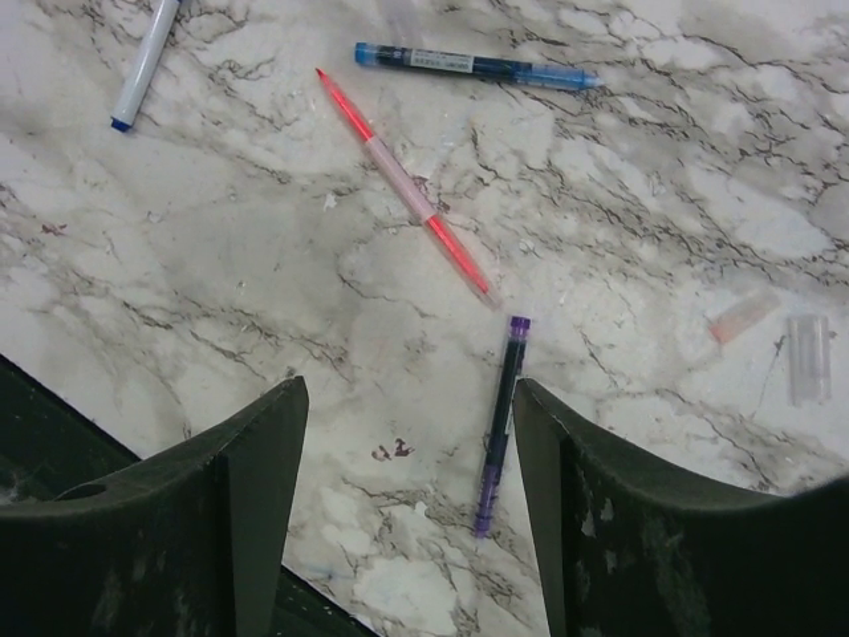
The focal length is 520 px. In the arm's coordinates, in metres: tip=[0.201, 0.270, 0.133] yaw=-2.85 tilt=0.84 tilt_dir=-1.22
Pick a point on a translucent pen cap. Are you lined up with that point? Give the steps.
Translucent pen cap: at (809, 337)
Where the gripper would land if lowered straight down: (435, 352)
Gap right in the picture ~ 0.183 m
Gap up in the picture ~ 0.005 m
Picture right, in the arm's axes = (cos(yaw), sin(yaw)) = (cos(-2.85), sin(-2.85)) = (-0.958, -0.287)
Picture up, in the arm's axes = (-sin(yaw), cos(yaw)) = (0.287, -0.958)
Move = gap right * picture right + gap up * picture up = 0.183 * (-0.958, -0.287) + 0.005 * (0.287, -0.958) = (-0.174, -0.057) m
Goal = tip + move = (0.201, 0.270) + (-0.174, -0.057) = (0.027, 0.213) m
Distance to move = sqrt((-0.174)**2 + (-0.057)**2) = 0.183 m
Lined up (within 0.02 m)? 0.183 >= 0.02, so no
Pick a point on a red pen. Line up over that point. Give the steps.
Red pen: at (405, 186)
Where the gripper would land if lowered straight down: (435, 352)
Gap right in the picture ~ -0.012 m
Gap up in the picture ~ 0.082 m
Picture right, in the arm's axes = (cos(yaw), sin(yaw)) = (cos(-2.85), sin(-2.85)) = (-0.958, -0.287)
Picture up, in the arm's axes = (-sin(yaw), cos(yaw)) = (0.287, -0.958)
Move = gap right * picture right + gap up * picture up = -0.012 * (-0.958, -0.287) + 0.082 * (0.287, -0.958) = (0.035, -0.075) m
Goal = tip + move = (0.201, 0.270) + (0.035, -0.075) = (0.236, 0.195) m
Distance to move = sqrt(0.035**2 + (-0.075)**2) = 0.083 m
Lined up to begin with (within 0.02 m)? 0.083 >= 0.02, so no
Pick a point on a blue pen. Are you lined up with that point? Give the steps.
Blue pen: at (528, 73)
Where the gripper would land if lowered straight down: (435, 352)
Gap right in the picture ~ 0.048 m
Gap up in the picture ~ 0.133 m
Picture right, in the arm's axes = (cos(yaw), sin(yaw)) = (cos(-2.85), sin(-2.85)) = (-0.958, -0.287)
Picture up, in the arm's axes = (-sin(yaw), cos(yaw)) = (0.287, -0.958)
Move = gap right * picture right + gap up * picture up = 0.048 * (-0.958, -0.287) + 0.133 * (0.287, -0.958) = (-0.008, -0.141) m
Goal = tip + move = (0.201, 0.270) + (-0.008, -0.141) = (0.193, 0.129) m
Distance to move = sqrt((-0.008)**2 + (-0.141)**2) = 0.141 m
Lined up (within 0.02 m)? 0.141 >= 0.02, so no
